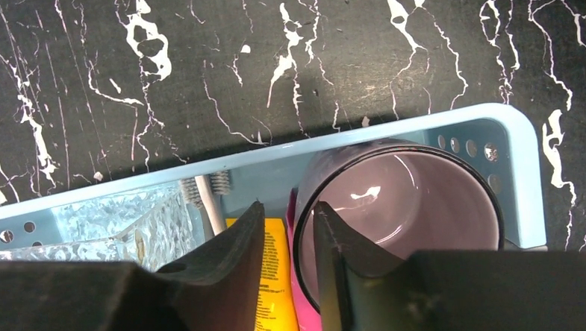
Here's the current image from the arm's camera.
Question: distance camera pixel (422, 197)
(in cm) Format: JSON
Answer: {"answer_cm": 19}

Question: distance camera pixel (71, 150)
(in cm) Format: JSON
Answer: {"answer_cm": 22}

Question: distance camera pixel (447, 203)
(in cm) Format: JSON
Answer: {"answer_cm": 16}

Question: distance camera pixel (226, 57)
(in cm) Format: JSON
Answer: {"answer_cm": 21}

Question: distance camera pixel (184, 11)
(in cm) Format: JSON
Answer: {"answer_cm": 20}

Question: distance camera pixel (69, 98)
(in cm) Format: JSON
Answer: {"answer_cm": 22}

